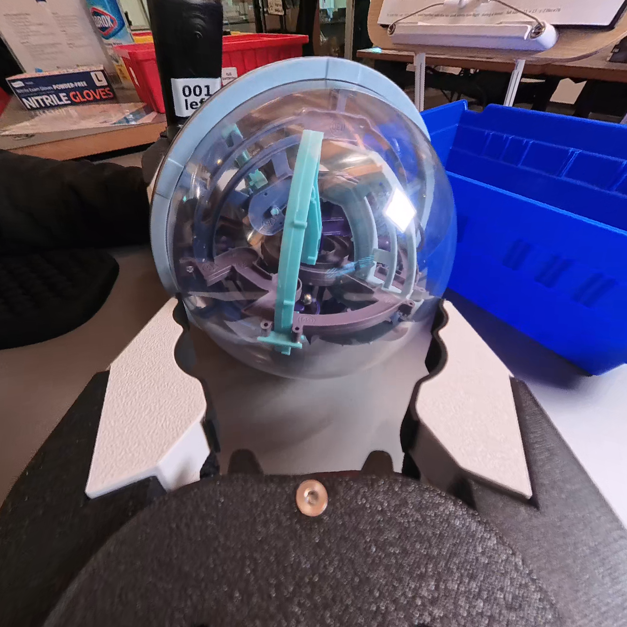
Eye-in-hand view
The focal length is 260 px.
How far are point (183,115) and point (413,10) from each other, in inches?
Approximately 14.4 inches
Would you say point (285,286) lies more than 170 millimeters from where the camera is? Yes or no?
No
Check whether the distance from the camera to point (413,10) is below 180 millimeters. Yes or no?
No
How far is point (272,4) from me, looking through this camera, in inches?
Approximately 71.8 inches
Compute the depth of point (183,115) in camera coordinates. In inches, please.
Approximately 8.8 inches
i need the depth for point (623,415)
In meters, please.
Approximately 0.175 meters
